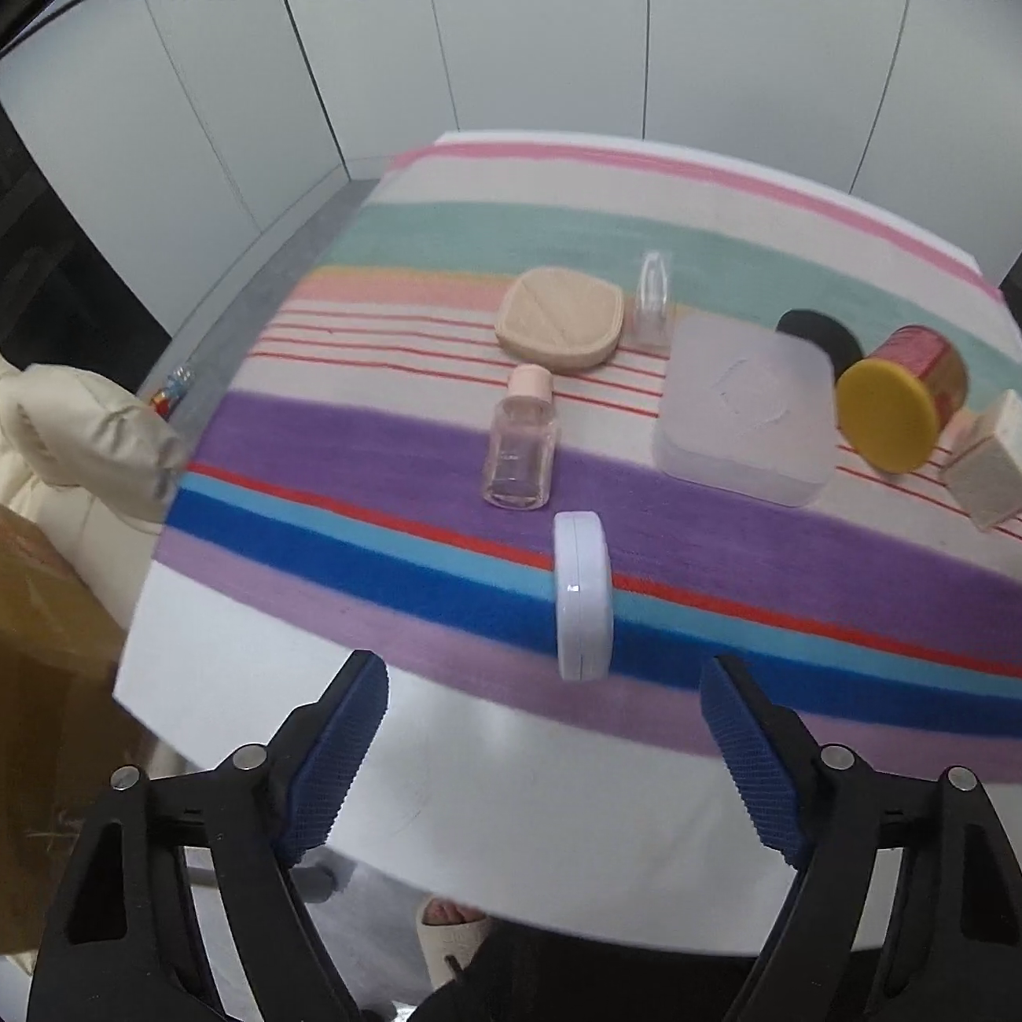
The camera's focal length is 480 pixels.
Q1. Does the round white compact at 583,572 fit in 3 centimeters of space side to side? True or false?
A1. True.

Q2. How far does the round white compact at 583,572 lie from the point of view of this shot? Answer in cm.
A2. ~14 centimeters.

Q3. What's the biggest dimension of the round white compact at 583,572? Answer in cm.
A3. ~5 centimeters.

